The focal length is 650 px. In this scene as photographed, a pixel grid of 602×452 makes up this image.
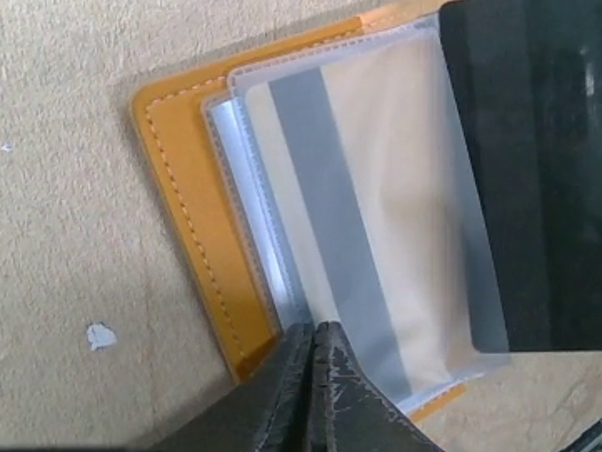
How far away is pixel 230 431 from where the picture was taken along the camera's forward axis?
0.277 ft

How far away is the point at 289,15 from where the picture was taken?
0.150 metres

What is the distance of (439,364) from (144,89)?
0.325ft

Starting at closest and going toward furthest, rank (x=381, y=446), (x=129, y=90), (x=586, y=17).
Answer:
(x=381, y=446), (x=129, y=90), (x=586, y=17)

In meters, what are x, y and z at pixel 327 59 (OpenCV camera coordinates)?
(0.006, -0.037, 0.145)

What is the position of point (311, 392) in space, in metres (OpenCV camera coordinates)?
(0.002, 0.027, 0.104)

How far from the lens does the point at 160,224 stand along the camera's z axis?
138mm

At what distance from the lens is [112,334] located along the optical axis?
134mm

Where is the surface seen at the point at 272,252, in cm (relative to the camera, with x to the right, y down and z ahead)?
(-0.6, 0.6, 14.3)

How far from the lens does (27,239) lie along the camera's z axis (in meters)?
0.125

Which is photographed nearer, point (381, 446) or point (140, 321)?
point (381, 446)

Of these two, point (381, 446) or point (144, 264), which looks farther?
point (144, 264)

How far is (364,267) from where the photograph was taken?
6.04 inches

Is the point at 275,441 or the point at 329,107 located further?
the point at 329,107

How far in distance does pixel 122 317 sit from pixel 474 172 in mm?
91

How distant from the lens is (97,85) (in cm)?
13.0

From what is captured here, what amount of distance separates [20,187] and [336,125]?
6.6 centimetres

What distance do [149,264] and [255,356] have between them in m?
0.032

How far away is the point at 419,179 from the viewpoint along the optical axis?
0.519ft

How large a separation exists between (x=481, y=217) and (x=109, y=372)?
9.6 centimetres

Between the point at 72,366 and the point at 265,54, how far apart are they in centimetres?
7.7

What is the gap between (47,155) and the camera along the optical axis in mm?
126

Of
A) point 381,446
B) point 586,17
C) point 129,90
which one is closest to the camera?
point 381,446
